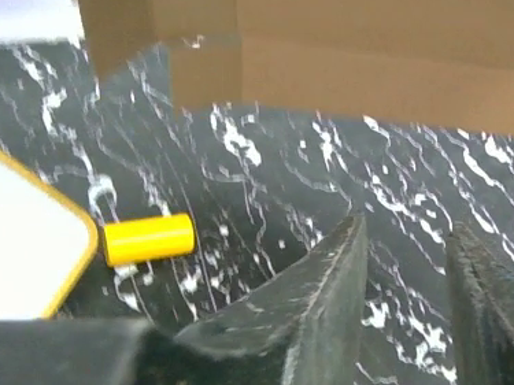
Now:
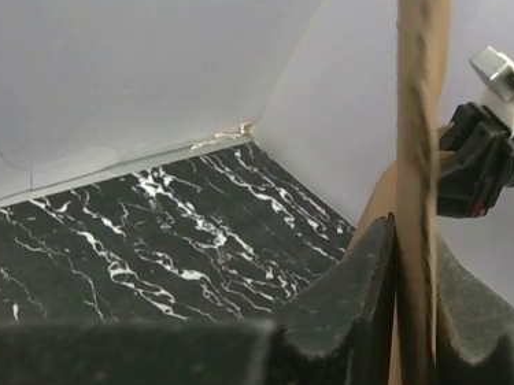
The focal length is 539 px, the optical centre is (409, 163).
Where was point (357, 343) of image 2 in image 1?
on the gripper
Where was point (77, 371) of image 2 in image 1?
on the gripper
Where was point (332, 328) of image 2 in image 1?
on the gripper
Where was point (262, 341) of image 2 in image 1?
on the gripper
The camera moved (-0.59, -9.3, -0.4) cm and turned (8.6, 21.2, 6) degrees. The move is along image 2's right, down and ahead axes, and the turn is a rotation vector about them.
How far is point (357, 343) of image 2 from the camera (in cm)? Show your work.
Same point in image 1: it moves with the camera, so can't triangulate
Depth ≈ 6.9 cm
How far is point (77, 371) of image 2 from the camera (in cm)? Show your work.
Same point in image 1: it moves with the camera, so can't triangulate
Depth ≈ 3.1 cm
